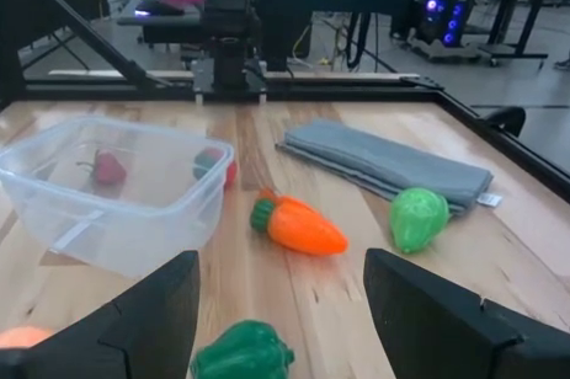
**Question:** If the dark green pepper located at x=239, y=366 is tapped gently on its left side as the camera sees it, so it shifts a bit, are the orange ball located at x=24, y=336 and the dark green pepper located at x=239, y=366 further apart or closer together afterwards?
**Answer:** Further apart

**Question:** Is it wrong to say that the dark green pepper located at x=239, y=366 sits left of the orange ball located at x=24, y=336 from the camera's point of view?
**Answer:** Yes

